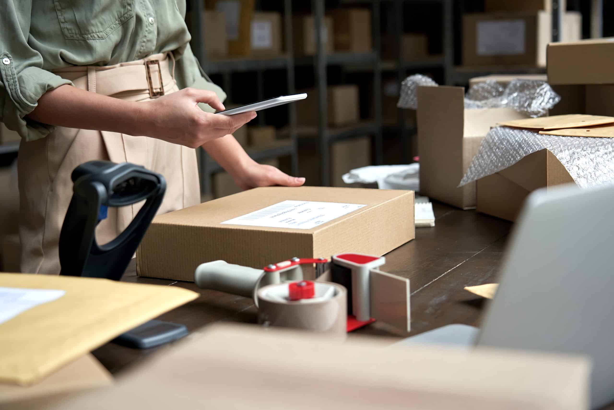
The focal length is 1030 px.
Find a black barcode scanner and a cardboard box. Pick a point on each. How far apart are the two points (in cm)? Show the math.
Black barcode scanner: at (120, 249), depth ≈ 135.7 cm
Cardboard box: at (274, 243), depth ≈ 148.5 cm
Gap in the image plane ≈ 19.9 cm
Depth gap = 148.5 - 135.7 = 12.8 cm
Straight-line distance = √(gap in the image plane² + depth gap²) = √(19.9² + 12.8²) = 23.7 cm
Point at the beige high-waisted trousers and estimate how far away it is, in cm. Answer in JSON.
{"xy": [97, 145], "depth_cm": 188.3}
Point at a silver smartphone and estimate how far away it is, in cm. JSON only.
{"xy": [264, 104], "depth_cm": 158.9}
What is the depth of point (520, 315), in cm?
103.0
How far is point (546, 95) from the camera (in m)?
2.134
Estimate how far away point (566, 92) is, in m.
2.184
